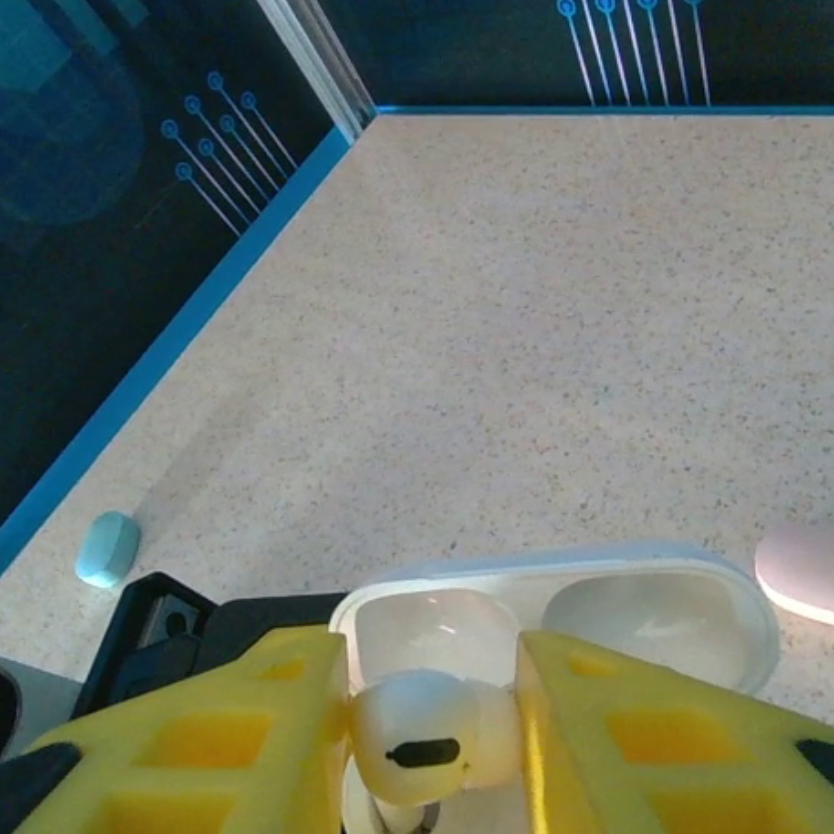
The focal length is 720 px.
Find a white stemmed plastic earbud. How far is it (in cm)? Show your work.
Pixel: (433, 734)
Edges: (354, 753), (517, 713)
Apparent size = √((517 − 354)² + (753 − 713)²) = 168 px
Actual size ≈ 2.0 cm
Distance from the camera = focal length × actual size / apparent size = 720 × 2.0 / 168 = 8.6 cm
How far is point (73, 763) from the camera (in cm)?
6.0
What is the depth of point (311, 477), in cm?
53.9
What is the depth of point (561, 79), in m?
0.67
